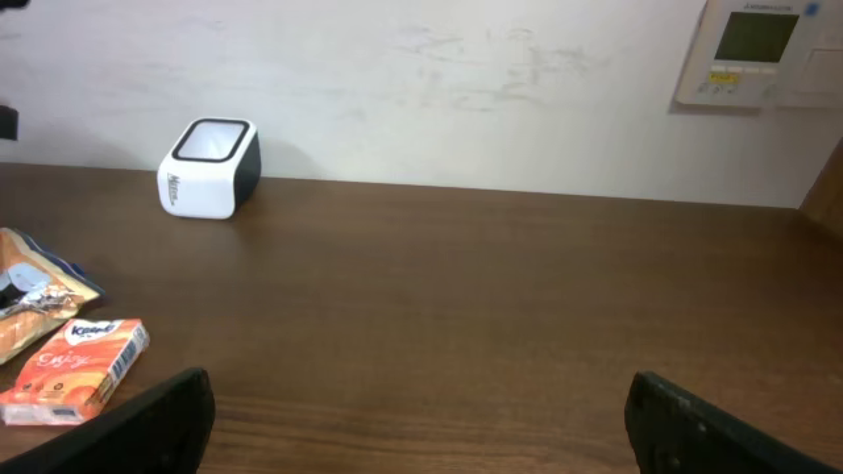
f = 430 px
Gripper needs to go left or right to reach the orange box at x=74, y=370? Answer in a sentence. To bring the tool in line with the orange box at x=74, y=370, nudge it left.
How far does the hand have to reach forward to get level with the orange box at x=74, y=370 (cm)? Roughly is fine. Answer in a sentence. Ignoring sideways offset, the orange box at x=74, y=370 is ahead of the fingertips along the gripper's pointing direction by 13 centimeters.
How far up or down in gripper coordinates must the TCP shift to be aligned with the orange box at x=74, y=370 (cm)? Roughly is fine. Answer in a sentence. In the gripper frame, the vertical correction needed to align with the orange box at x=74, y=370 is 12 centimeters down.
